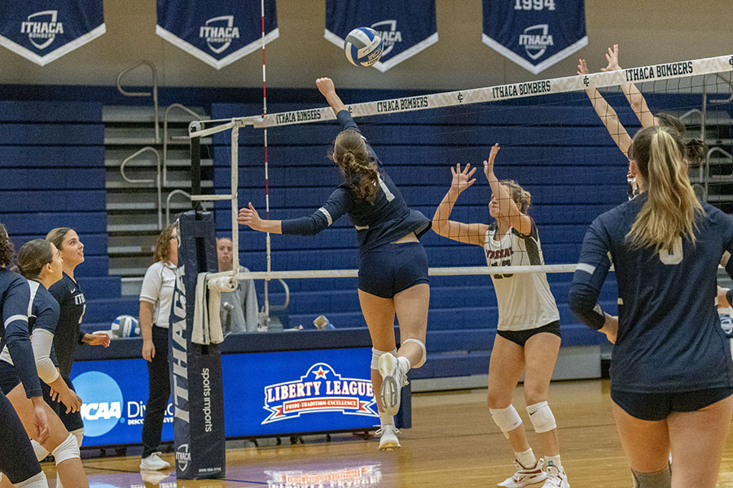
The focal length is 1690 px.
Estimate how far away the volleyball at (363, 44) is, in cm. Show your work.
Endpoints: (364, 27), (365, 67)
Real size ≈ 26.3 cm
Size in pixels = √((365 - 364)² + (67 - 27)²) = 40 px
Depth = focal length × real size / size in pixels = 1690 × 26.3 / 40 = 1111.2 cm
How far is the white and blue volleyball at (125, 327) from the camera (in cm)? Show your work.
Endpoints: (110, 327), (139, 327)
Real size ≈ 25.2 cm
Size in pixels = 139 - 110 = 29 px
Depth = focal length × real size / size in pixels = 1690 × 25.2 / 29 = 1468.6 cm
